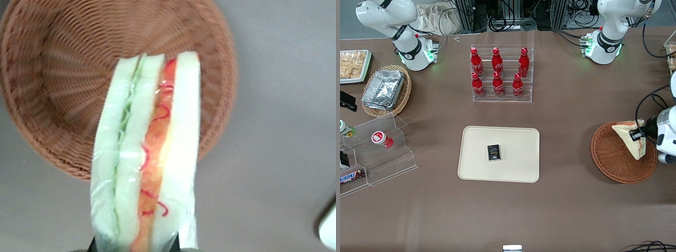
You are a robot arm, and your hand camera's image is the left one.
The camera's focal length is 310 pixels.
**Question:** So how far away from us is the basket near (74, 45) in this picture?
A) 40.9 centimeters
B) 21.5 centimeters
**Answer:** A

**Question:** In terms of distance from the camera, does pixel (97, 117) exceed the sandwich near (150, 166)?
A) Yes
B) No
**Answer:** A

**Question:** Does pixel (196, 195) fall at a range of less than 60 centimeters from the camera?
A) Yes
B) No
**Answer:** A

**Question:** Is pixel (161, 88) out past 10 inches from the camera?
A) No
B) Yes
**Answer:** A

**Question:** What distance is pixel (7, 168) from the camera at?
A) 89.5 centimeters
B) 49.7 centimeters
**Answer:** B

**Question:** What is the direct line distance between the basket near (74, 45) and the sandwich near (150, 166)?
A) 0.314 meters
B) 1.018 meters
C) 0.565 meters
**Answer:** A

